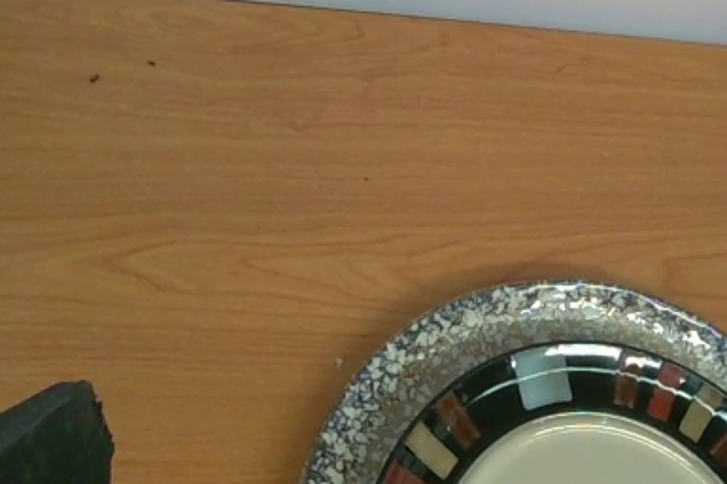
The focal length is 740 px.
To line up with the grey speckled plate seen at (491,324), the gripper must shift right.
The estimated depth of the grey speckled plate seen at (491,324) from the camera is 39 centimeters.
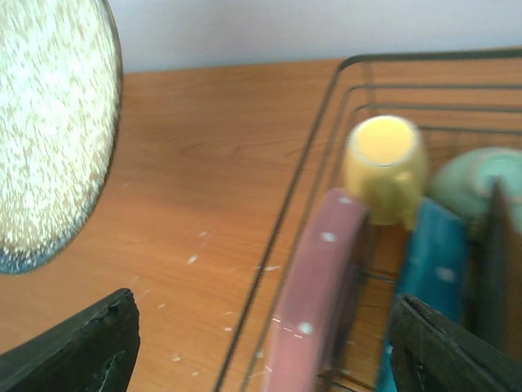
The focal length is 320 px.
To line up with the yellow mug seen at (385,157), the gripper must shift right.
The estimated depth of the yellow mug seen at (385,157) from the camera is 27 centimeters.
